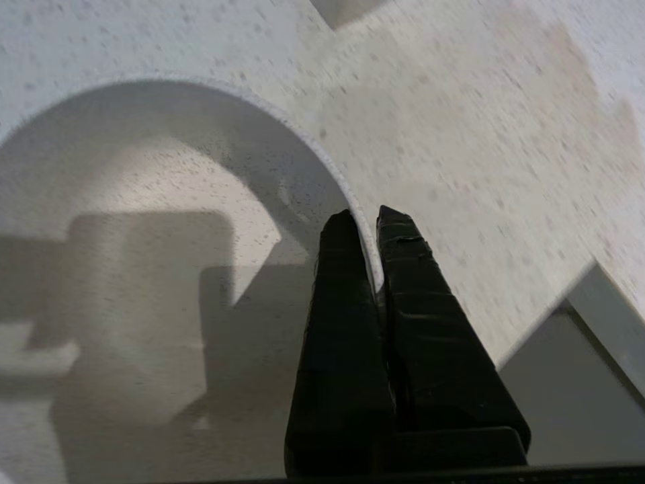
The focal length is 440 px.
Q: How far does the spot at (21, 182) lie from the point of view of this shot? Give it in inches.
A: ~5.7 inches
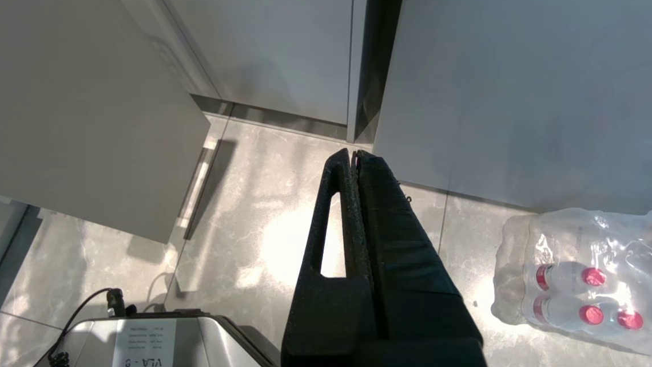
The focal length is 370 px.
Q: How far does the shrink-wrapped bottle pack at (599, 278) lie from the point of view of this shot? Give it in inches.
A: ~24.5 inches
